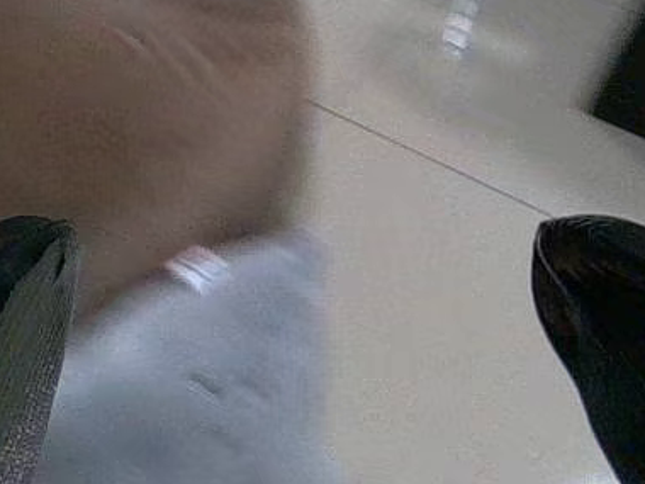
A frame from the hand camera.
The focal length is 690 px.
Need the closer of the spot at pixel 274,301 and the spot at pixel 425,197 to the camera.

The spot at pixel 274,301.

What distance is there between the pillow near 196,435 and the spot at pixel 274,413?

Around 2.5 in.

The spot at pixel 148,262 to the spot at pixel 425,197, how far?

Around 21.4 in.

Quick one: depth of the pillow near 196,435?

Around 18.8 in.

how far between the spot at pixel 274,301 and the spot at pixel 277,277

Around 0.7 in.

